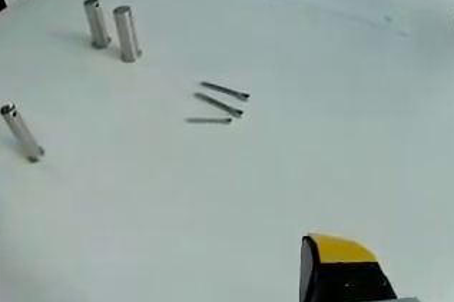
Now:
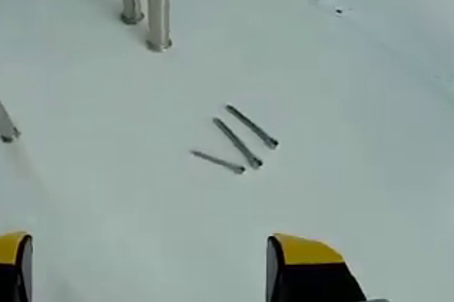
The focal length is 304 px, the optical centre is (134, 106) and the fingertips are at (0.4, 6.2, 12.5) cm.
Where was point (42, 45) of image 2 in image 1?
[36, 80]
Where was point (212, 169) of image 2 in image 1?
[206, 127]
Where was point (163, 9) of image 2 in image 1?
[129, 26]
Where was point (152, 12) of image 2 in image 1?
[120, 30]
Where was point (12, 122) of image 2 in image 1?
[36, 142]
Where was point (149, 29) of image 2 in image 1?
[120, 45]
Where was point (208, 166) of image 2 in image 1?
[200, 127]
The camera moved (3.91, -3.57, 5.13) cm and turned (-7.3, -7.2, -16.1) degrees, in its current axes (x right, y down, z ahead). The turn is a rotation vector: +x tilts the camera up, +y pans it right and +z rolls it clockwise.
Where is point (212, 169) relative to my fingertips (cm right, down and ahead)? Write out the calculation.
In image 1: (206, 127)
Lens distortion: small
Corrected for the turn = (206, 127) rotated by (7.3, 7.2, 16.1) degrees = (243, 114)
Disparity in y = 114 - 169 = -55 px
Pixels from centre = 114 - 106 = 8 px
Depth = (focal length * move down - pixels from centre * move ahead) / disparity = (304 * (-3.57) - 8 * 5.13) / (-55) = (-1085.28 - 41.04) / (-55) = -1126.32 / (-55) = 20.5 cm
Right of the camera: about 5.5 cm
Down from the camera: about 4.4 cm
Offset = (right, down, depth) - fingertips = (5.5, 4.4, 20.5) - (0.4, 6.2, 12.5) = (5.1, -1.8, 8.0) cm
Between the fingers? no
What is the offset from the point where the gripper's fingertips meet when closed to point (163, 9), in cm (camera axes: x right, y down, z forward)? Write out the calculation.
In image 1: (129, 26)
Lens distortion: small
Corrected for the turn = (129, 26) rotated by (7.3, 7.2, 16.1) degrees = (197, -10)
Disparity in x = 197 - 163 = 34 px
Pixels from centre = 197 - 134 = 63 px
Depth = (focal length * move right - pixels from centre * move ahead) / disparity = (304 * 3.91 - 63 * 5.13) / 34 = (1188.64 - 323.19) / 34 = 865.45 / 34 = 25.5 cm
Right of the camera: about 2.6 cm
Down from the camera: about -8.5 cm
Offset = (right, down, depth) - fingertips = (2.6, -8.5, 25.5) - (0.4, 6.2, 12.5) = (2.2, -14.7, 13.0) cm
Between the fingers? no
